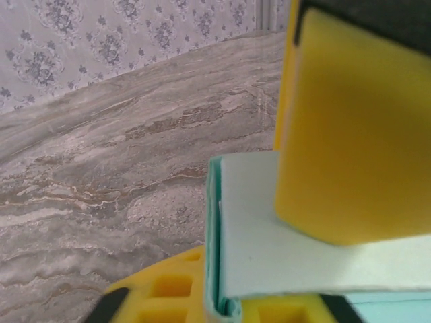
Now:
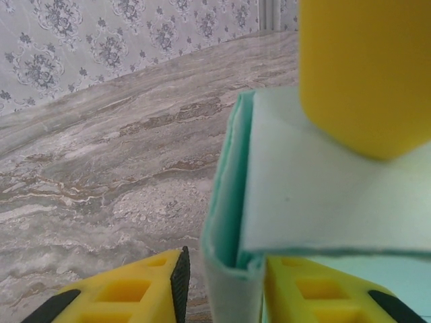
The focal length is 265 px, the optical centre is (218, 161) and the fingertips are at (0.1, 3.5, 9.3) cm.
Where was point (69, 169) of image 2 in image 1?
[80, 173]
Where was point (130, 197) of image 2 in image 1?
[142, 202]
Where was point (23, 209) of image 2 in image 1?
[40, 212]
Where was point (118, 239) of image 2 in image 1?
[134, 243]
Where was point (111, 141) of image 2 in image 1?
[118, 145]
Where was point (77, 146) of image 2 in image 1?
[84, 149]
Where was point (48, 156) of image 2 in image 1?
[57, 159]
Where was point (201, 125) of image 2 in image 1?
[204, 131]
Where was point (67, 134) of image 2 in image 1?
[72, 136]
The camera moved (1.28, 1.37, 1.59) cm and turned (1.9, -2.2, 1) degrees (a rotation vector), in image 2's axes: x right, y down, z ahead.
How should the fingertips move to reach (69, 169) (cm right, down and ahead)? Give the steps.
Same point in image 1: (80, 173)
Lens distortion: small
Without the rotation = (80, 173) rotated by (-1.9, 2.2, -1) degrees = (93, 184)
Parallax in x = 93 − 69 = 24 px
Pixels from centre = 93 − 218 = -125 px
Depth = (focal length × move right − pixels from centre × move ahead) ÷ parallax = (265 × 1.28 − (-125) × 1.59) ÷ 24 = (339.2 − (-198.75)) ÷ 24 = 537.95 ÷ 24 = 22.4 cm
Right of the camera = (x − centre x) × depth ÷ focal length = (69 − 218) × 22.4 ÷ 265 = -12.6 cm
Down from the camera = (y − centre y) × depth ÷ focal length = (169 − 161) × 22.4 ÷ 265 = 0.7 cm
From the fingertips = (right, down, depth) − fingertips = (-12.6, 0.7, 22.4) − (0.1, 3.5, 9.3) = (-12.7, -2.8, 13.1) cm
Would the fingertips close on that exact spot? no
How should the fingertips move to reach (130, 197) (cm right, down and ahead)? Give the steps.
Same point in image 1: (142, 202)
Lens distortion: small
Without the rotation = (142, 202) rotated by (-1.9, 2.2, -1) degrees = (153, 212)
Parallax in x = 153 − 130 = 23 px
Pixels from centre = 153 − 218 = -65 px
Depth = (focal length × move right − pixels from centre × move ahead) ÷ parallax = (265 × 1.28 − (-65) × 1.59) ÷ 23 = (339.2 − (-103.35)) ÷ 23 = 442.55 ÷ 23 = 19.2 cm
Right of the camera = (x − centre x) × depth ÷ focal length = (130 − 218) × 19.2 ÷ 265 = -6.4 cm
Down from the camera = (y − centre y) × depth ÷ focal length = (197 − 161) × 19.2 ÷ 265 = 2.6 cm
From the fingertips = (right, down, depth) − fingertips = (-6.4, 2.6, 19.2) − (0.1, 3.5, 9.3) = (-6.5, -0.9, 9.9) cm
Would the fingertips close on that exact spot? no
